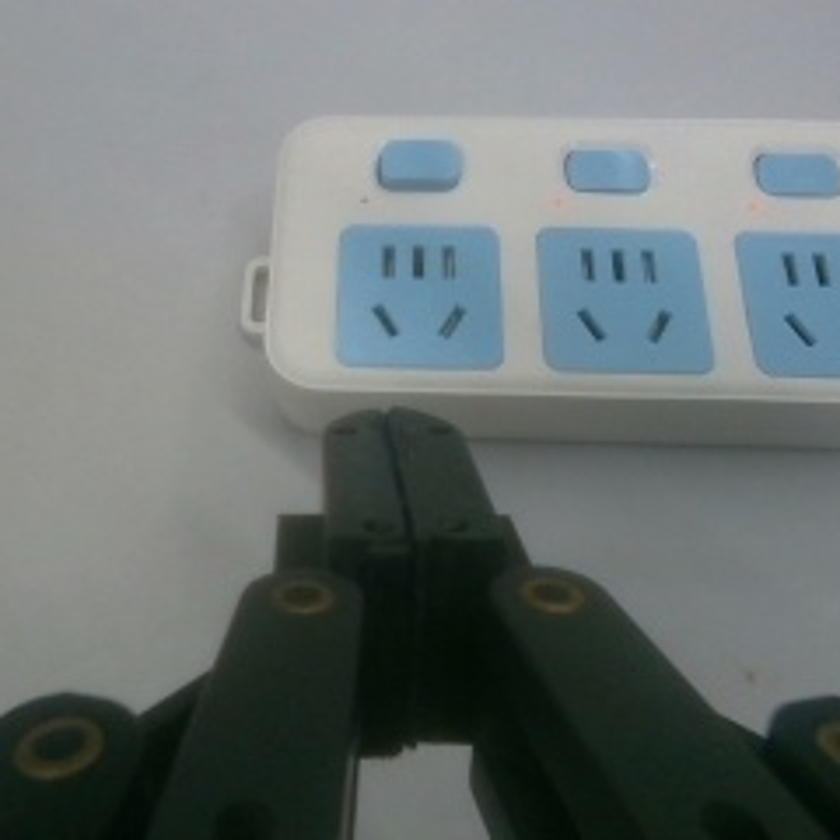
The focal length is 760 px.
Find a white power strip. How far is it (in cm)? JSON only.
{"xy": [757, 285], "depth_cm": 15.7}
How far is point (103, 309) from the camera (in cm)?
19.6
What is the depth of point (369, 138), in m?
0.176
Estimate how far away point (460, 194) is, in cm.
16.9
